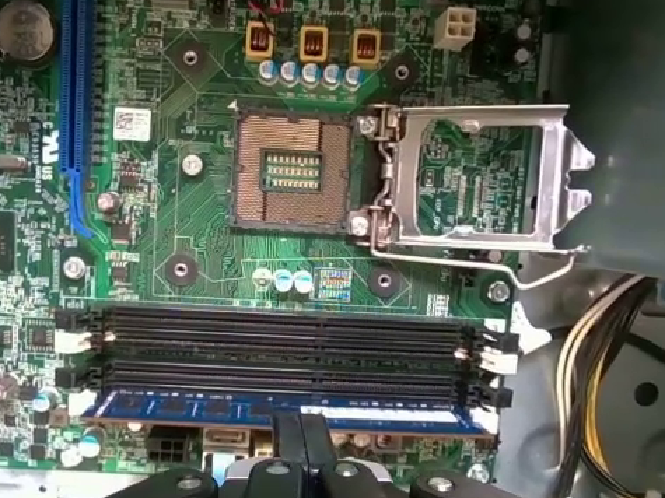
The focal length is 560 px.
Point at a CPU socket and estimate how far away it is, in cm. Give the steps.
Pixel: (294, 168)
Opposite edges: (288, 229), (295, 117)
Size in the image = √((295 − 288)² + (229 − 117)²) = 112 px
Physical size ≈ 4.0 cm
Depth = focal length × physical size / size in the image = 560 × 4.0 / 112 = 20.0 cm
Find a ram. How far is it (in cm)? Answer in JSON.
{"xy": [177, 409], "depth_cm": 19.1}
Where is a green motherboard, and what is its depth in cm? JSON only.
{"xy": [177, 238], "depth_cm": 20.3}
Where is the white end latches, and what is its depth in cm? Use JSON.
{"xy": [493, 353], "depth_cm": 19.5}
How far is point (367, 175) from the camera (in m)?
0.20
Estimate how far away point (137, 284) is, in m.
0.20
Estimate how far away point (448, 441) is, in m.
0.21
